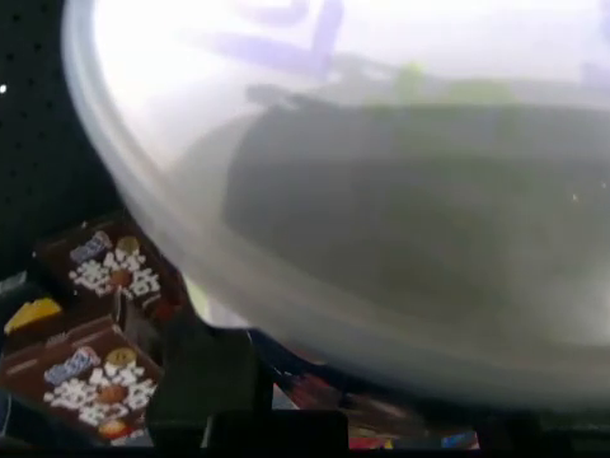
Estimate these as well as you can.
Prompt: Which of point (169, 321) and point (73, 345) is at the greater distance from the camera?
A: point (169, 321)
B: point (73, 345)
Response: A: point (169, 321)

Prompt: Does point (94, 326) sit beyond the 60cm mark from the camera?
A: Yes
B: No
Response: B: No

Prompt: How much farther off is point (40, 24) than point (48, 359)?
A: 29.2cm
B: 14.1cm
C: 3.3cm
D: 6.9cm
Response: D: 6.9cm

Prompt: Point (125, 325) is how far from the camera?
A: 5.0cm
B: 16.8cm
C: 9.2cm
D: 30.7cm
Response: D: 30.7cm

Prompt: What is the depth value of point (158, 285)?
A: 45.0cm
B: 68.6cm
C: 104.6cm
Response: A: 45.0cm

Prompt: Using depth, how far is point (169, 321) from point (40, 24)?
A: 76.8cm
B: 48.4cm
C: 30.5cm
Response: C: 30.5cm

